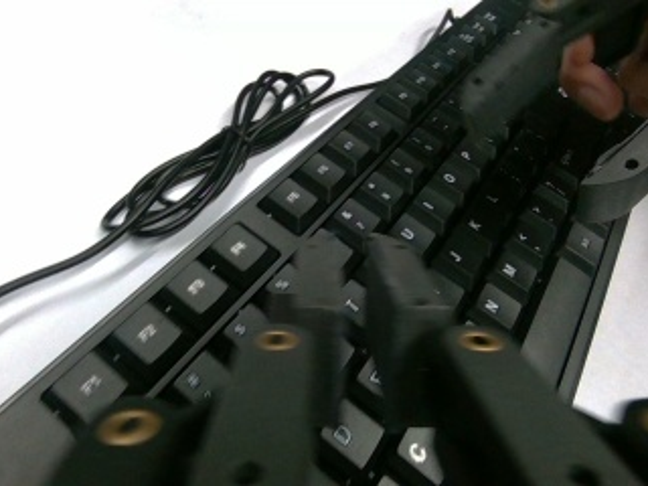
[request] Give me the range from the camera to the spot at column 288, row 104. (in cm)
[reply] 22.1 cm
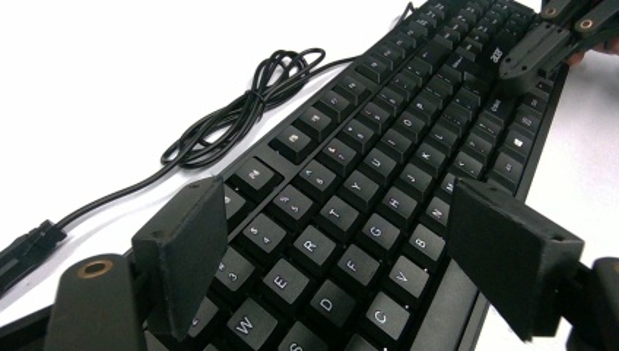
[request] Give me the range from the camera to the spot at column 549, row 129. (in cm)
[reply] 22.8 cm
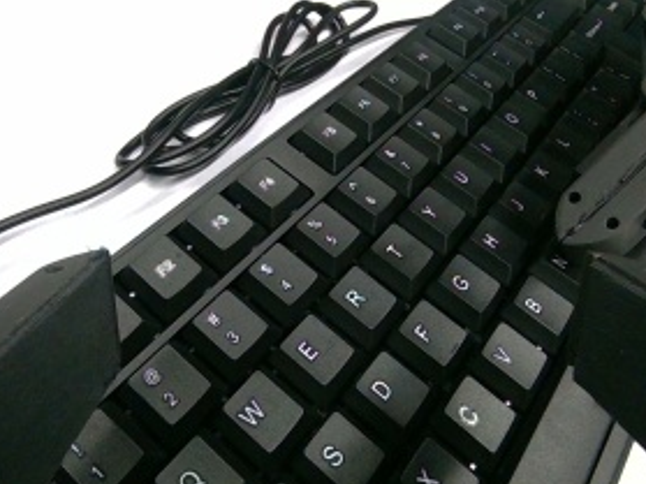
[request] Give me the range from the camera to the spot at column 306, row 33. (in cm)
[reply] 21.8 cm
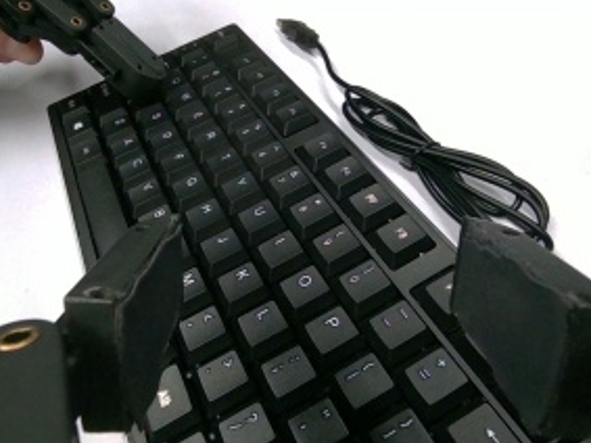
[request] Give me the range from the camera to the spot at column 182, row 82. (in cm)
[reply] 25.2 cm
